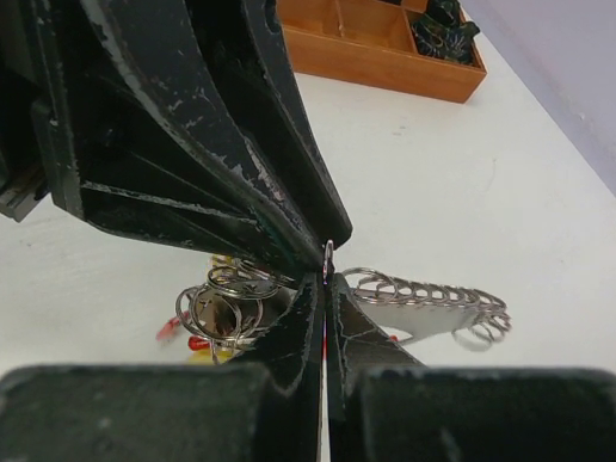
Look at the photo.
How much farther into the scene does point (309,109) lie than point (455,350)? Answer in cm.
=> 9.5
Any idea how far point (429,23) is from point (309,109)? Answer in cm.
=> 17.4
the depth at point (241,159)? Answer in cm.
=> 11.7
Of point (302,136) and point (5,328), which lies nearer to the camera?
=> point (302,136)
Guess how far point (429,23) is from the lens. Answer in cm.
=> 50.5
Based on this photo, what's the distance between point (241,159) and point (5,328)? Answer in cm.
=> 25.6
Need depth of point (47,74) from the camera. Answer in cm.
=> 9.3
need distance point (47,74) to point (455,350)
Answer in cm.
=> 35.3
